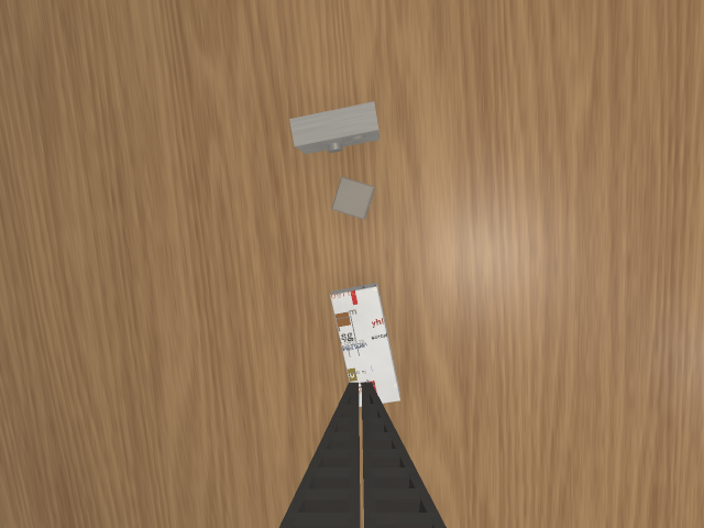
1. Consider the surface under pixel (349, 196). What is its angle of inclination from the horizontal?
0°
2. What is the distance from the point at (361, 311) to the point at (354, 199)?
11.9 centimetres
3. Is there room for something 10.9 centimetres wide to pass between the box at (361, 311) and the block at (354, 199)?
no
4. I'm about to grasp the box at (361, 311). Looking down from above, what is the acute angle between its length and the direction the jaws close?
79°
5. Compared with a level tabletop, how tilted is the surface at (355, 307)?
0°
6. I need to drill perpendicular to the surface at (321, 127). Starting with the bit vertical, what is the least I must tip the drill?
0°
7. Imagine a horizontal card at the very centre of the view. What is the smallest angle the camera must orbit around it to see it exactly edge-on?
80°
